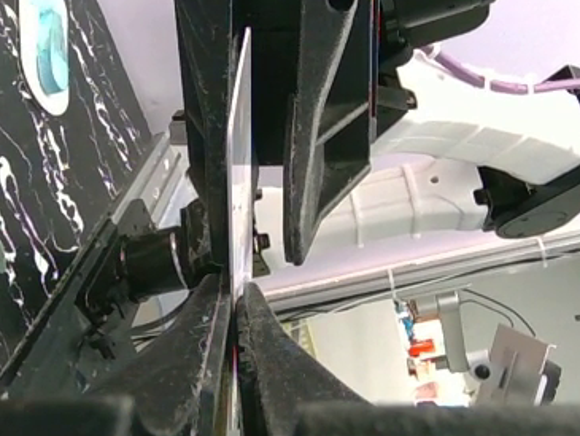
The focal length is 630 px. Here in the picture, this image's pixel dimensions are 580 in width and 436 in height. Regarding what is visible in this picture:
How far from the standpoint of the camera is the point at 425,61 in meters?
0.39

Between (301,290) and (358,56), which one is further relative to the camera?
(301,290)

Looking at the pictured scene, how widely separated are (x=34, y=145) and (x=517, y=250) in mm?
638

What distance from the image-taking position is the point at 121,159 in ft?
2.19

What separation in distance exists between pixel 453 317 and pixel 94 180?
59.7 centimetres

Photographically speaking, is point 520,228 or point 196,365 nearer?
point 196,365

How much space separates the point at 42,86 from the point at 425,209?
1.128 ft

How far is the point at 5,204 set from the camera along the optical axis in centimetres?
43.5

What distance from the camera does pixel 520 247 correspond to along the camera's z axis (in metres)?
0.86

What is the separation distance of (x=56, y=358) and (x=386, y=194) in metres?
0.30

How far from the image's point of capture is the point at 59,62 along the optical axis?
0.57 meters

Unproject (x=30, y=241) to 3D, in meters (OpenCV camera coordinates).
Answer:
(-0.195, 0.017, 0.455)

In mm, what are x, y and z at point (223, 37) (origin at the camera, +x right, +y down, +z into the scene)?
(-20, -53, 181)

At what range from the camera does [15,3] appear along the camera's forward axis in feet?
1.69

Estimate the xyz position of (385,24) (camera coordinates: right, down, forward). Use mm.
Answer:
(44, -90, 293)

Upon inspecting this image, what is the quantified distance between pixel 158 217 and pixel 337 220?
10.51 inches

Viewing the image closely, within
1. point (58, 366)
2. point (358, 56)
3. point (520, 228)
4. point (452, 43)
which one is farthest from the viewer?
point (452, 43)

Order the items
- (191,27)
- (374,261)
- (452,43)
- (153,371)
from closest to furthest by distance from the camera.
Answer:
(153,371) → (191,27) → (452,43) → (374,261)

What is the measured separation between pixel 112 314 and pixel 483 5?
0.39 meters

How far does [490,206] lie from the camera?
0.52 m

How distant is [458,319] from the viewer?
3.142 feet

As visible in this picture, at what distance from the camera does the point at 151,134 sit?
826mm

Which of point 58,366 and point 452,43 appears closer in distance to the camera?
point 58,366
